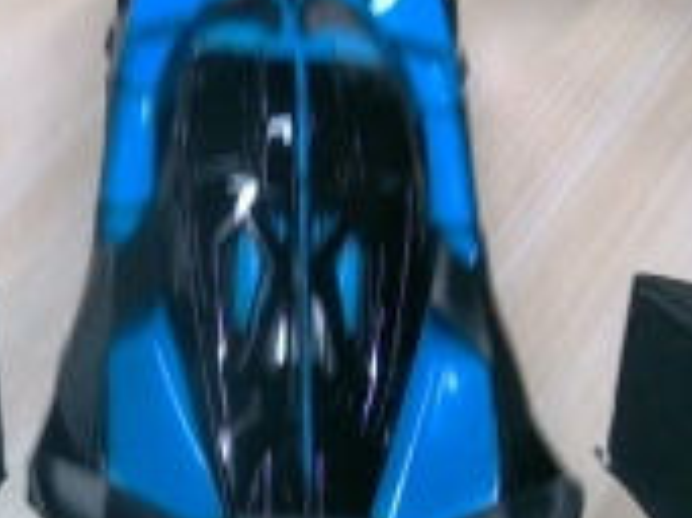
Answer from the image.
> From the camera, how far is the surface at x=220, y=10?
About 6.5 inches.
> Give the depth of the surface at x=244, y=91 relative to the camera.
About 5.6 inches.
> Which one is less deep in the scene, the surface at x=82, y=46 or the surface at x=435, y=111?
The surface at x=435, y=111.
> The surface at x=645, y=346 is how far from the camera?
About 3.6 inches.
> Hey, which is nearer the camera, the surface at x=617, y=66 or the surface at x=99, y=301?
The surface at x=99, y=301.
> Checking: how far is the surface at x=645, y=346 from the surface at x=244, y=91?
About 3.0 inches.
